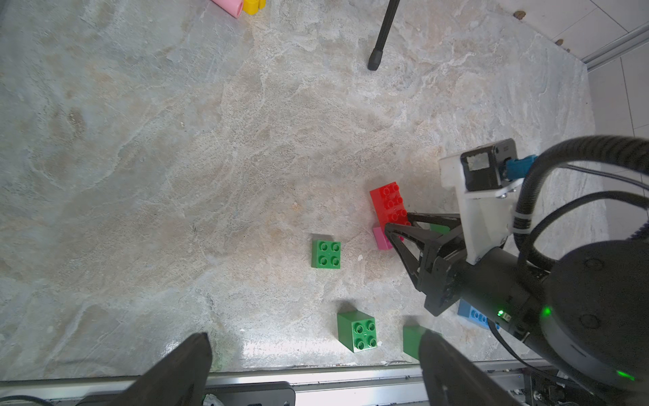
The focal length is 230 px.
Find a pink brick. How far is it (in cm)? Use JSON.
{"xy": [379, 239], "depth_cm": 31.4}
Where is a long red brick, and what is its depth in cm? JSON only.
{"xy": [388, 200], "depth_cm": 30.7}
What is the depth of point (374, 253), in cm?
31.6
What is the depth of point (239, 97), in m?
0.280
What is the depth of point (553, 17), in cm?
52.3
